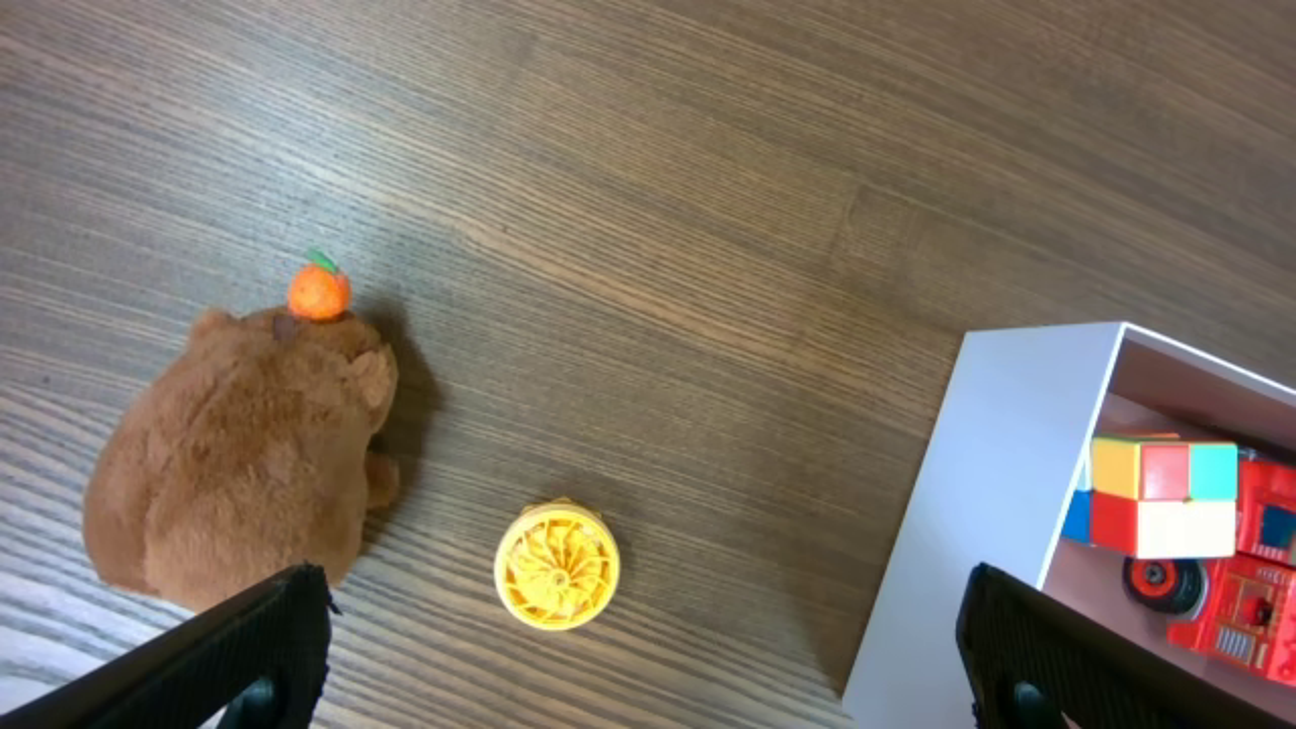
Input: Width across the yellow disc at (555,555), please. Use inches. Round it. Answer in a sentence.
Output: From the image, the width of the yellow disc at (555,555) is estimated at 2 in.
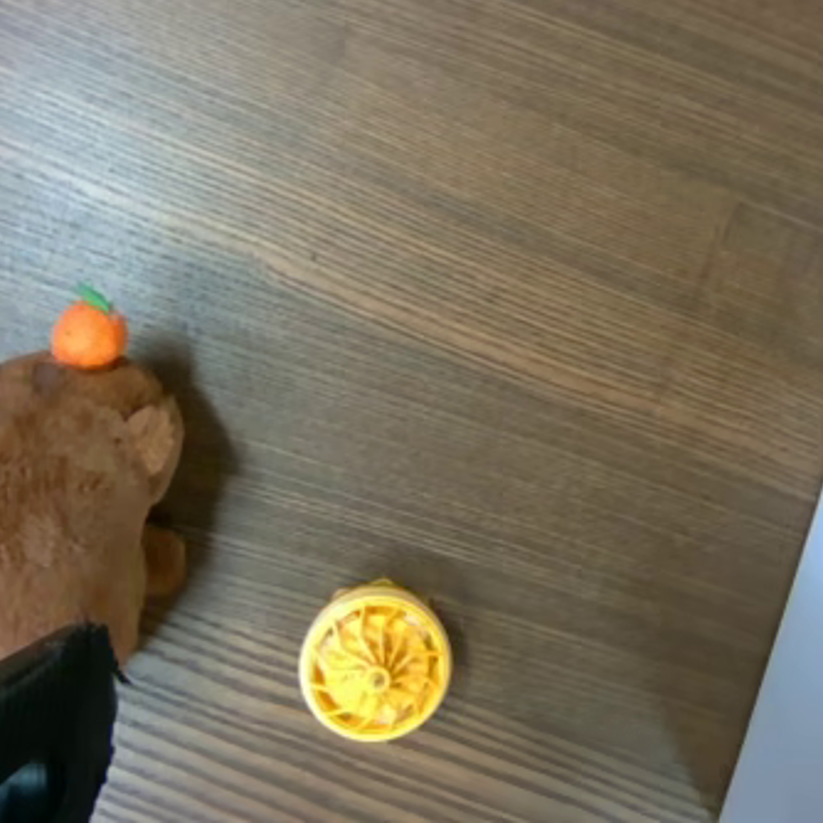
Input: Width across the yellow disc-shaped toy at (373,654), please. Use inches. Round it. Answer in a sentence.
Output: From the image, the width of the yellow disc-shaped toy at (373,654) is estimated at 2 in.
